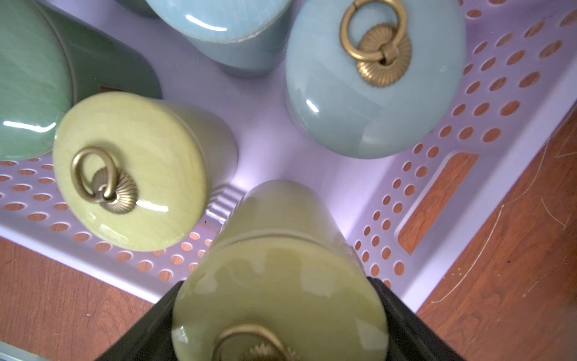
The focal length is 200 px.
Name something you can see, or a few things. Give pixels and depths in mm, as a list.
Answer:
- yellow-green tea canister (281,275): 67 mm

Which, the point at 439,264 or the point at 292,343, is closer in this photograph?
the point at 292,343

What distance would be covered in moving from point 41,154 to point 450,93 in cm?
18.9

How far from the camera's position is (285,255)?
69 millimetres

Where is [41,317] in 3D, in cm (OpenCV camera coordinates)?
(-27.4, 15.2, 23.3)

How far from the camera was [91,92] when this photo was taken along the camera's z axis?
105mm

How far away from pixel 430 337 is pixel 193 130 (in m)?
0.120

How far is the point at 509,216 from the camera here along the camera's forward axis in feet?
0.625

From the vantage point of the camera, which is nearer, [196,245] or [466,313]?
[196,245]

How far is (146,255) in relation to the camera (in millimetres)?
139

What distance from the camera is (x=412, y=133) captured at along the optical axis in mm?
91

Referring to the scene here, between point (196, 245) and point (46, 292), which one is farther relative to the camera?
point (46, 292)

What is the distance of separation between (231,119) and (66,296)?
0.266 metres

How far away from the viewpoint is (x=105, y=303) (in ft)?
0.745

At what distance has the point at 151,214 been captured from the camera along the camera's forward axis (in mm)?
97

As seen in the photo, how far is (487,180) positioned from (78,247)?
0.776 feet

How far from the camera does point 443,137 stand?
5.70 inches

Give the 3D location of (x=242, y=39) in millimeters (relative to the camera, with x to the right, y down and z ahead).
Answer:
(-16, -56, 88)
